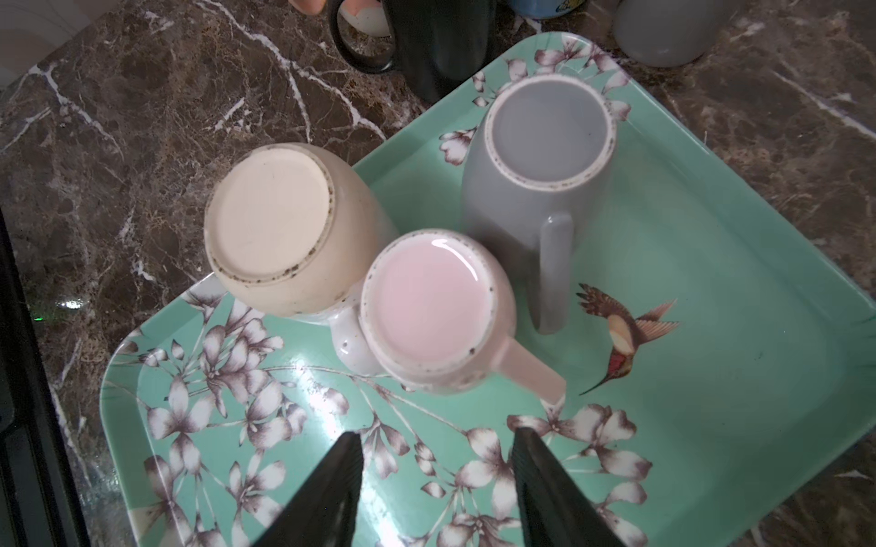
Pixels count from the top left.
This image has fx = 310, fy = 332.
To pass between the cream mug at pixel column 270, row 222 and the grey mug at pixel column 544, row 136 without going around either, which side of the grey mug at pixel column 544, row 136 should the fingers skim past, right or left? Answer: Left.
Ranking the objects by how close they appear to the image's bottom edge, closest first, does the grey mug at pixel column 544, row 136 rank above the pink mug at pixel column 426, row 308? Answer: No.
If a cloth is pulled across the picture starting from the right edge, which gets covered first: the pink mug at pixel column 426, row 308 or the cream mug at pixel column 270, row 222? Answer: The pink mug.
